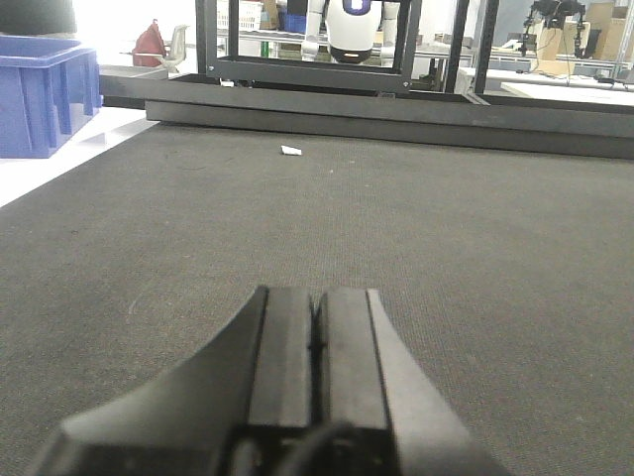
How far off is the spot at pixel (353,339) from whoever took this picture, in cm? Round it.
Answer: 9 cm
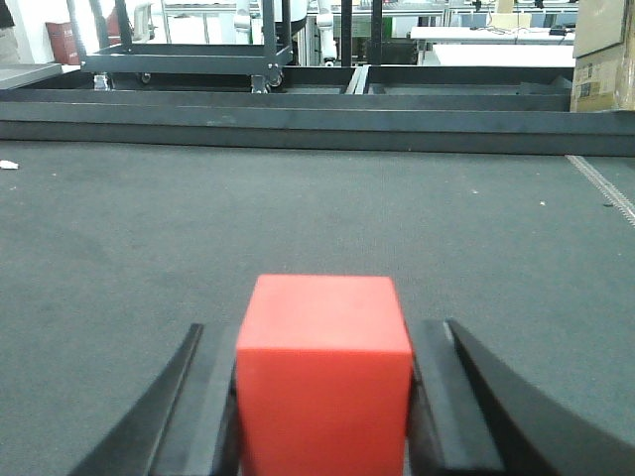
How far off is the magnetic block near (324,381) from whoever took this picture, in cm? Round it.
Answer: 9 cm
